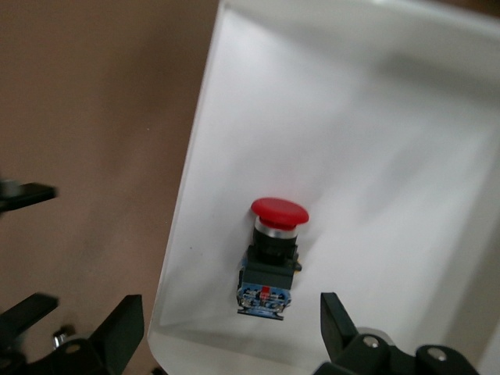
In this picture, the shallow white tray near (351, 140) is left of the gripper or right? Right.
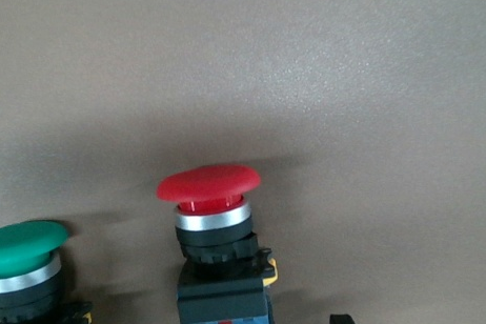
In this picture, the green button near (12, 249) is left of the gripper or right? Left.
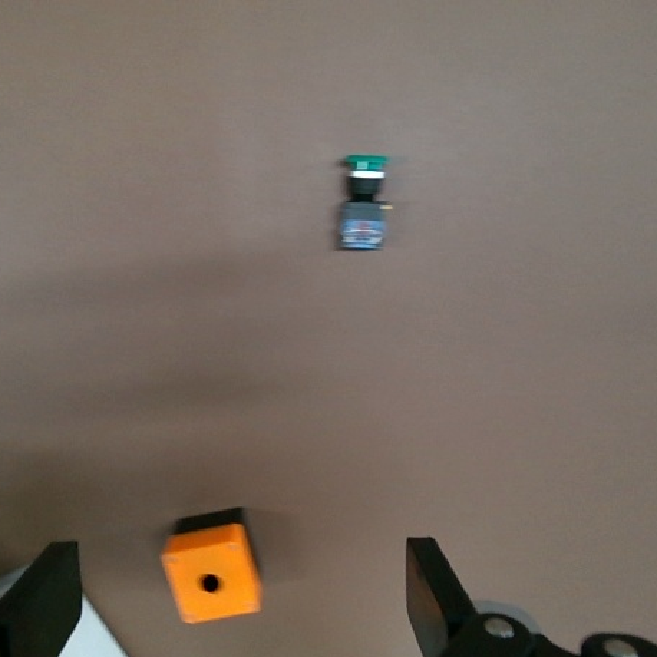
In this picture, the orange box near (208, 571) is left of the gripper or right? Left.
